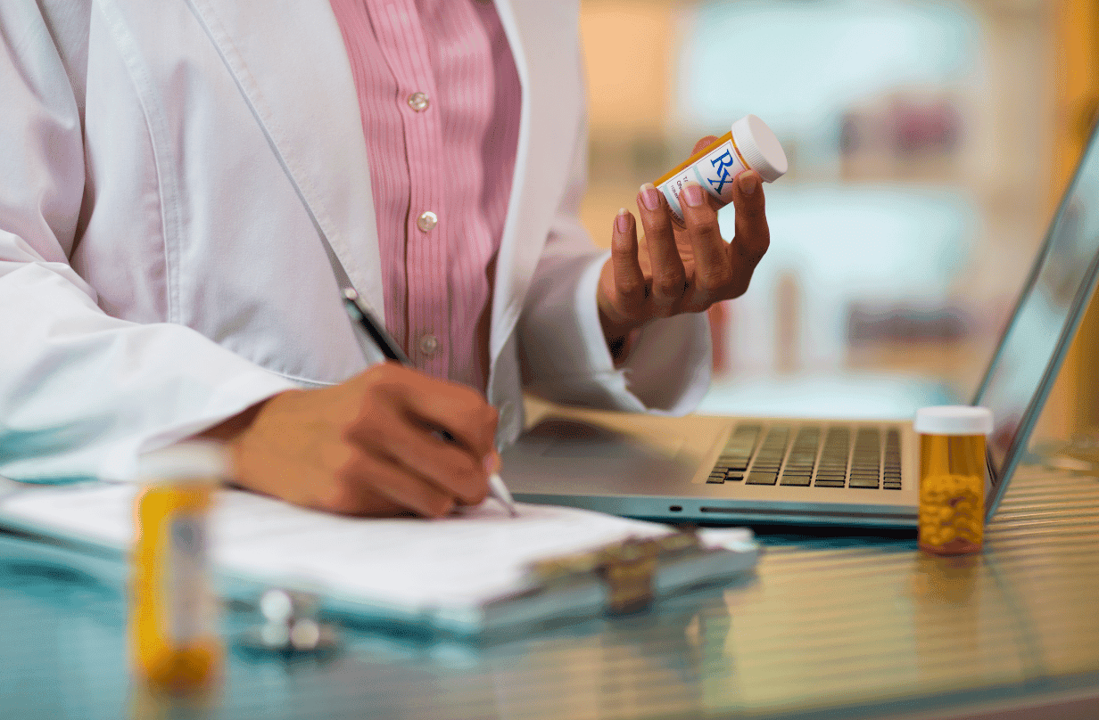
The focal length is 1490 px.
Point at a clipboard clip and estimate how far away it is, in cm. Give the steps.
Position in the image: (620, 568)
Endpoints: (539, 582), (704, 551)
Size in pixels = sqrt((704 - 539)^2 + (582 - 551)^2) = 168 px
Physical size: about 6.5 cm
Depth = focal length * physical size / size in pixels = 1490 * 6.5 / 168 = 57.6 cm
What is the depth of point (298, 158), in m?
0.924
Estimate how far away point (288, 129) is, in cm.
91.9
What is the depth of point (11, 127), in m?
0.828
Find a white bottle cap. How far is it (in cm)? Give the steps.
Position in the image: (185, 461)
Endpoints: (137, 465), (228, 459)
Size in pixels = sqrt((228 - 137)^2 + (465 - 459)^2) = 91 px
Physical size: about 3.0 cm
Depth = focal length * physical size / size in pixels = 1490 * 3.0 / 91 = 49.1 cm
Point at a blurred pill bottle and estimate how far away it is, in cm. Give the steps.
Position in the image: (175, 568)
Endpoints: (170, 690), (179, 444)
Size in pixels = sqrt((179 - 170)^2 + (690 - 444)^2) = 246 px
Physical size: about 8.2 cm
Depth = focal length * physical size / size in pixels = 1490 * 8.2 / 246 = 49.7 cm
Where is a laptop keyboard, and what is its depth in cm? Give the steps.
Position in the image: (811, 457)
Endpoints: (719, 457), (899, 457)
Size in pixels = 899 - 719 = 180 px
Physical size: about 10.4 cm
Depth = focal length * physical size / size in pixels = 1490 * 10.4 / 180 = 86.1 cm
